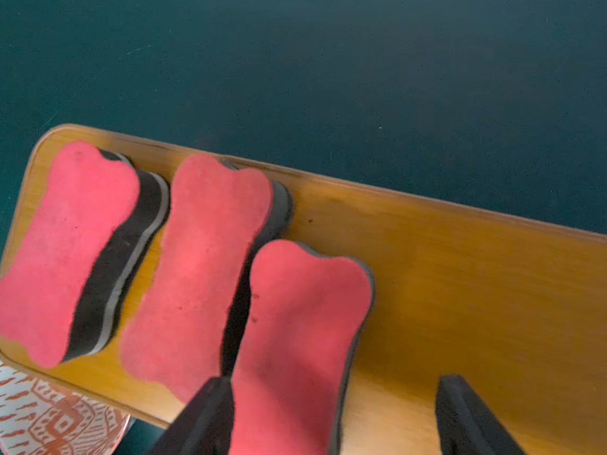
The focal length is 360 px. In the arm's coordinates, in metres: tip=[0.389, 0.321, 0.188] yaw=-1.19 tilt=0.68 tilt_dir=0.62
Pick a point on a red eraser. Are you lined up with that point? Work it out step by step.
Red eraser: at (312, 293)
Spot straight below the gripper: (342, 398)
Gap right in the picture ≈ -0.010 m
Gap up in the picture ≈ 0.027 m
Picture right, in the arm's axes = (cos(yaw), sin(yaw)) = (cos(-1.19), sin(-1.19)) = (0.372, -0.928)
Picture up, in the arm's axes = (-sin(yaw), cos(yaw)) = (0.928, 0.372)
Move = gap right × picture right + gap up × picture up = -0.010 × (0.372, -0.928) + 0.027 × (0.928, 0.372) = (0.021, 0.019) m
Target = tip + move = (0.389, 0.321) + (0.021, 0.019) = (0.410, 0.340) m
Distance to move = √(0.021² + 0.019²) = 0.028 m
Lined up (within 0.02 m)? 0.028 ≥ 0.02, so no
